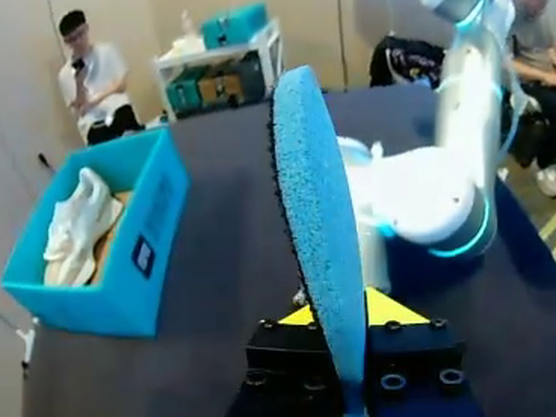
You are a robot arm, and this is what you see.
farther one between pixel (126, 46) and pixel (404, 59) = pixel (126, 46)
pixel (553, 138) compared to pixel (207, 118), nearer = pixel (207, 118)
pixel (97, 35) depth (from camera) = 1.88 m
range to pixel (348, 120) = 0.76 m
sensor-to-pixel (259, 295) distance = 0.48 m
